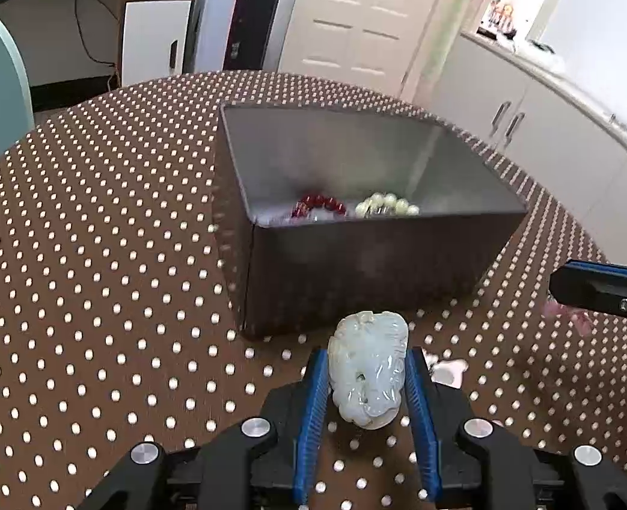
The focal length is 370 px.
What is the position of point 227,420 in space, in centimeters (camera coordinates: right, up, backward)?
(-3.5, -6.4, -13.2)

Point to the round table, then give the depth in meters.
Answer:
[83, 299], 0.154 meters

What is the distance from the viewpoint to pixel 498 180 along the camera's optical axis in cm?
18.3

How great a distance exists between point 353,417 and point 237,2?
1664 millimetres

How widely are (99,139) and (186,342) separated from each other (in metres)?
0.197

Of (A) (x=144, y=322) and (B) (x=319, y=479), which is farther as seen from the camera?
(A) (x=144, y=322)

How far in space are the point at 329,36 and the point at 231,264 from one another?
6.908 ft

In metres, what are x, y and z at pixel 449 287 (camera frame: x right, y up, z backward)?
(0.075, -0.018, -0.192)

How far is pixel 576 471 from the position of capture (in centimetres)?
5.1

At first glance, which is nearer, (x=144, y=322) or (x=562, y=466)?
(x=562, y=466)

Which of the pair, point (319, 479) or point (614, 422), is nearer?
point (319, 479)

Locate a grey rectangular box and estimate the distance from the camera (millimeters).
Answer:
(366,263), 147 millimeters

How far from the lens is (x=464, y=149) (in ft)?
0.673

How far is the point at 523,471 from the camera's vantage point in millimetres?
56

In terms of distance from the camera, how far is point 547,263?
25.5 cm

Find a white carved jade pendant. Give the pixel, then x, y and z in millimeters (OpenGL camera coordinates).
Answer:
(369, 371), at (18, -38, -116)

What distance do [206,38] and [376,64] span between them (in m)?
1.123

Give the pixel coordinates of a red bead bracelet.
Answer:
[319,202]

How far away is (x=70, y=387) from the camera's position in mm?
123

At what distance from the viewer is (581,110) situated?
2.359 feet

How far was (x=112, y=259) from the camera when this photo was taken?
0.174m
